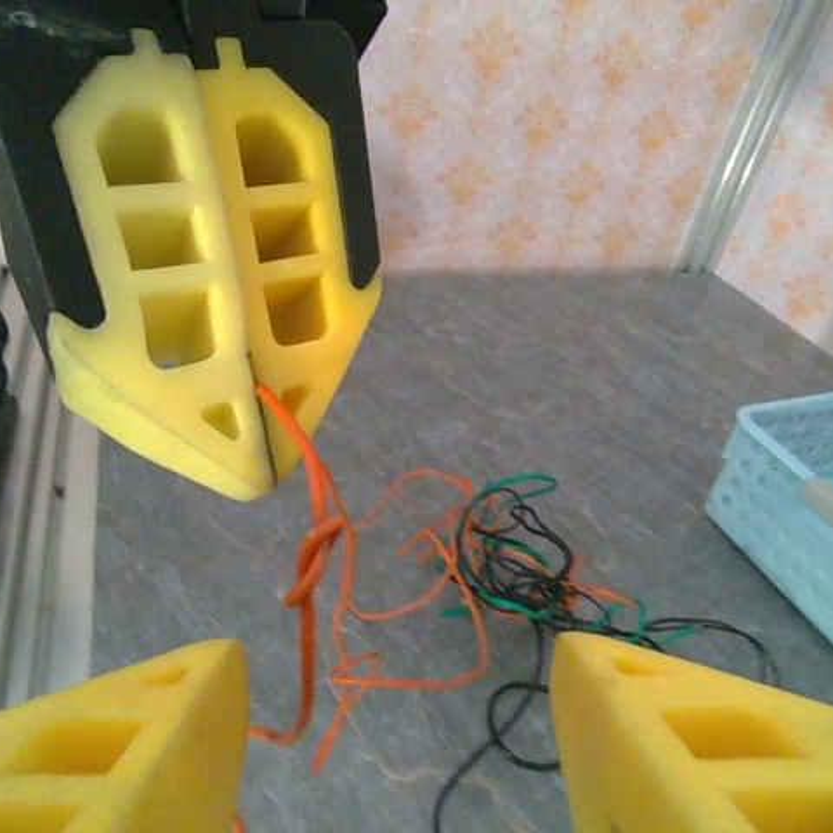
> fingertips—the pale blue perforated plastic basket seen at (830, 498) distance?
Looks like 356 mm.
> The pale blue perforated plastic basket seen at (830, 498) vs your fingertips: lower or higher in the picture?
The pale blue perforated plastic basket seen at (830, 498) is higher in the picture.
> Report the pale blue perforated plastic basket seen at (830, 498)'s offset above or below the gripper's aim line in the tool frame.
It's 128 mm down.
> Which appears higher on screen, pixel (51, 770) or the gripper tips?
The gripper tips are higher in the photo.
